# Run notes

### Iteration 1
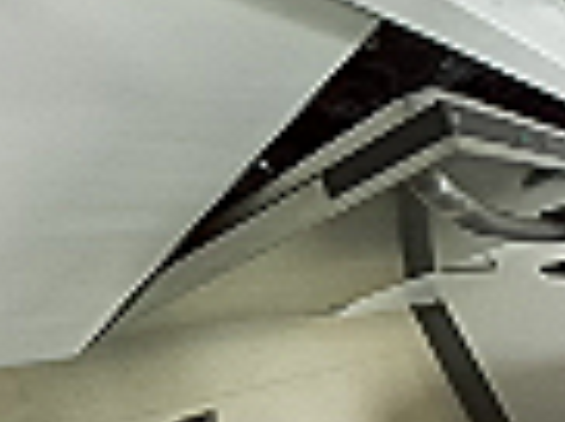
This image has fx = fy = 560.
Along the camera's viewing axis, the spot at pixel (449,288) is 165 centimetres out.

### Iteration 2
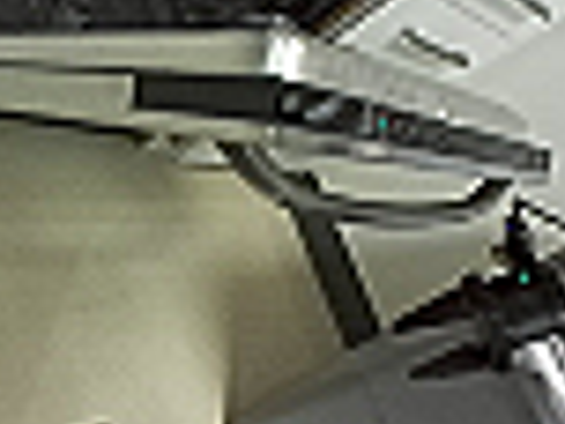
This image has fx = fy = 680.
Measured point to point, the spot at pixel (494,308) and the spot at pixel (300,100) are 31 centimetres apart.
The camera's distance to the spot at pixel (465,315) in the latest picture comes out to 72 centimetres.
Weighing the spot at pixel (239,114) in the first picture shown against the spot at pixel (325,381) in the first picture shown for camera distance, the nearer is the spot at pixel (239,114) in the first picture shown.
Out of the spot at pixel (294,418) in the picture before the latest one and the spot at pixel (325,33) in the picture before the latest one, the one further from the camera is the spot at pixel (294,418) in the picture before the latest one.
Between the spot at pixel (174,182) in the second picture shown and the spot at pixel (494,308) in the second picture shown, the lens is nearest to the spot at pixel (494,308) in the second picture shown.
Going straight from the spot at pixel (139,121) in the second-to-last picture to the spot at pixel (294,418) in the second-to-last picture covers 95 centimetres.
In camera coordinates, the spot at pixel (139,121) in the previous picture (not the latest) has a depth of 48 centimetres.
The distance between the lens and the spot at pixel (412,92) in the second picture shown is 60 centimetres.
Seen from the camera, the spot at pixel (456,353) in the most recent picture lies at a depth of 75 centimetres.
